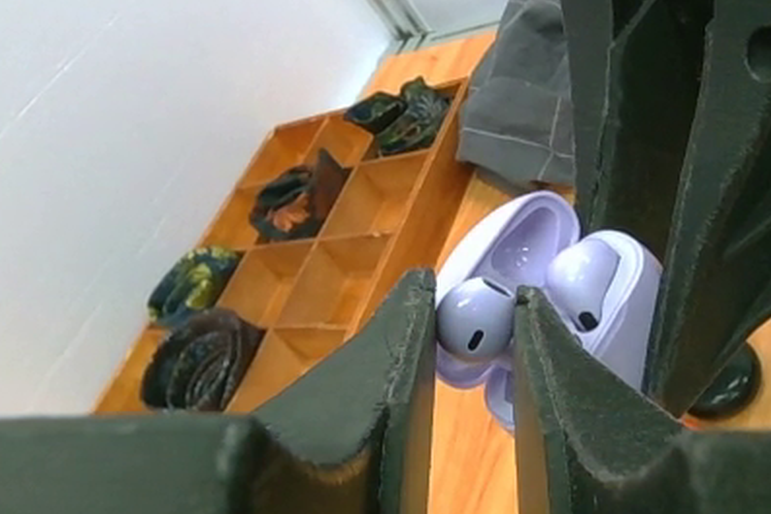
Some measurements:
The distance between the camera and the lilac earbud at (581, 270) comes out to sixteen centimetres.
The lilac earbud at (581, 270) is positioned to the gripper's right.
